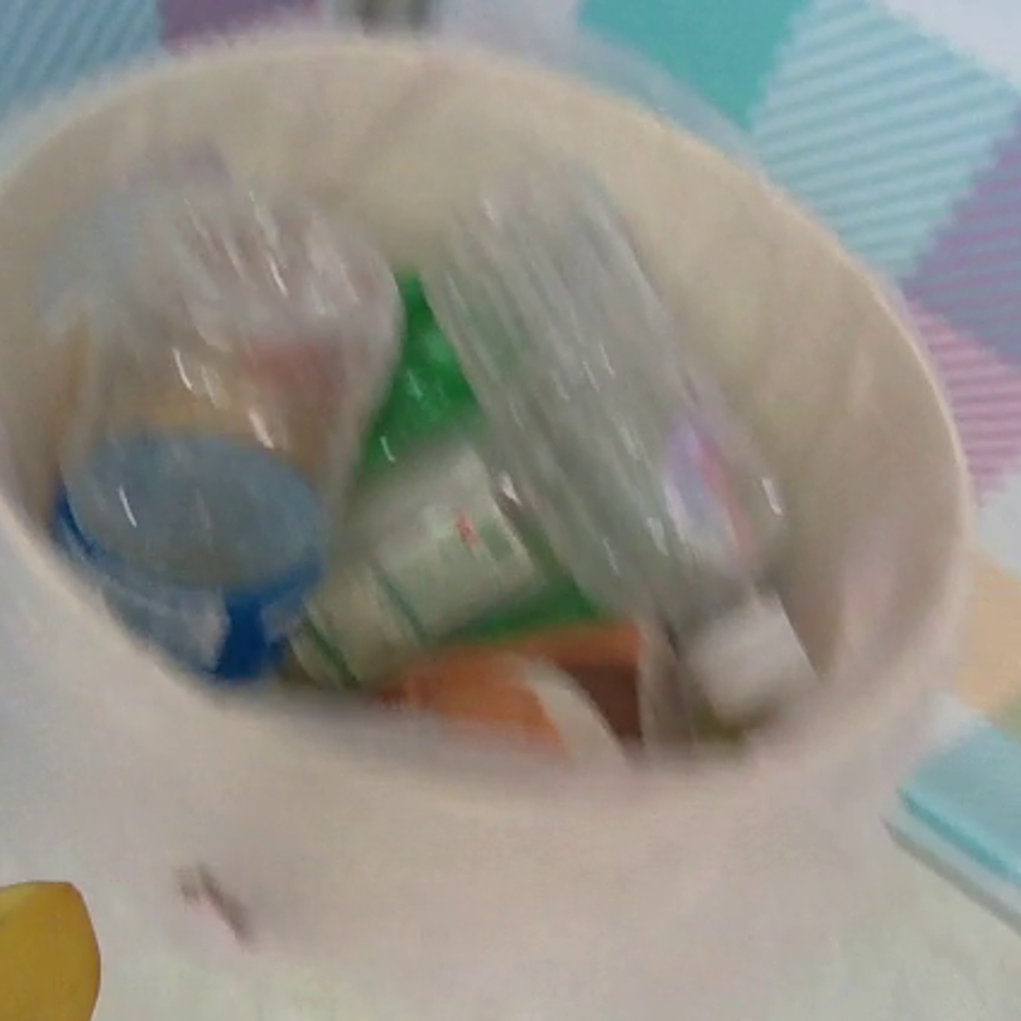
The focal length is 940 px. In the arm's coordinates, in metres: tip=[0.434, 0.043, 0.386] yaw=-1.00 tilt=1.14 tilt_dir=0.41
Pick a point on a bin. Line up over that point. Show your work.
Bin: pixel (403, 840)
Spot straight below the gripper: below the image
Offset right in the image ≈ -0.004 m
Offset up in the image ≈ 0.040 m
Image right, in the arm's axes = (cos(yaw), sin(yaw)) = (cos(-1.00), sin(-1.00)) = (0.540, -0.841)
Image up, in the arm's axes = (-sin(yaw), cos(yaw)) = (0.841, 0.540)
Move = offset right × image right + offset up × image up = -0.004 × (0.540, -0.841) + 0.040 × (0.841, 0.540) = (0.031, 0.025) m
Target = tip + move = (0.434, 0.043) + (0.031, 0.025) = (0.465, 0.068) m
Length of the move = √(0.031² + 0.025²) = 0.040 m
Lined up already (within 0.02 m)? 0.040 ≥ 0.02, so no
